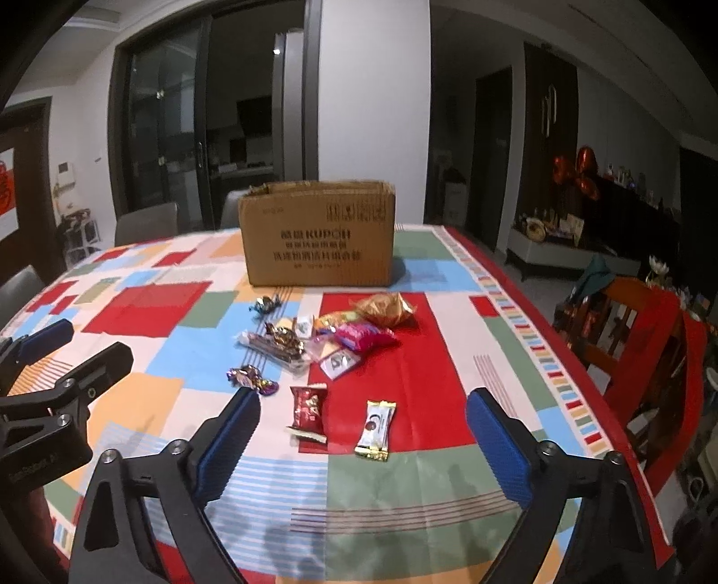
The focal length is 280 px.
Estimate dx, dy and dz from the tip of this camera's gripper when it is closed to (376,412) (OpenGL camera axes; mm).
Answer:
(10, -52, -98)

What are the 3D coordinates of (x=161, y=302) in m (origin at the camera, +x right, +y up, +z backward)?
(-0.355, 0.013, -0.394)

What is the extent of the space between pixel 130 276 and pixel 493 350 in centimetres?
75.6

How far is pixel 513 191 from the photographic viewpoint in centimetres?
216.9

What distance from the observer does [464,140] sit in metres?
2.907

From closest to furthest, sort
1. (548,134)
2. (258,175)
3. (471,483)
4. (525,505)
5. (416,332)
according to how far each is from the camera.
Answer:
(525,505)
(471,483)
(416,332)
(548,134)
(258,175)

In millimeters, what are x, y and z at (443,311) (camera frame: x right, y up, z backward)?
(113, -2, -383)

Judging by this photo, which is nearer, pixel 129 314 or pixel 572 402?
pixel 572 402

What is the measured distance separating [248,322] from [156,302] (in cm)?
22.2

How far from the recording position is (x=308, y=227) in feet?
1.248

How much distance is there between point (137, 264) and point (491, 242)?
3058 mm

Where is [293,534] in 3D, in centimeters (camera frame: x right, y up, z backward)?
(-4.8, -15.5, -14.0)

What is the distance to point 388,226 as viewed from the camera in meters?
0.380

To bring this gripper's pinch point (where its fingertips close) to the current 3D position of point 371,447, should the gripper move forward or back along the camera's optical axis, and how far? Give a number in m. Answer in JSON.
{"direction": "forward", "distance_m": 0.072}

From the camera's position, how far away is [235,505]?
0.500 feet

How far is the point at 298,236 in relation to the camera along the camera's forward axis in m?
0.387

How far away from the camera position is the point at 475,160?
9.486 ft

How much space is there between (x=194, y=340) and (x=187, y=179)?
1.685m

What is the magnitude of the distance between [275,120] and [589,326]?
1.837 m

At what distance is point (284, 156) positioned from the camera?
148.5 cm

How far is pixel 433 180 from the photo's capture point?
328.1 cm

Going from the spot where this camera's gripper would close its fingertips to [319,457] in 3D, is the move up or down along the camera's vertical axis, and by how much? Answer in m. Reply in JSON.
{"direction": "down", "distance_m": 0.082}

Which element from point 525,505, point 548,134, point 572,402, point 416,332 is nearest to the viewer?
point 525,505

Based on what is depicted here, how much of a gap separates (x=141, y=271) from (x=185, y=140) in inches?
52.80

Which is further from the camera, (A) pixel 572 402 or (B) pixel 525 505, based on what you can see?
(A) pixel 572 402

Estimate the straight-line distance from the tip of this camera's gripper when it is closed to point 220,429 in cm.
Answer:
7.2

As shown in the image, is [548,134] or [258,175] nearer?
[548,134]
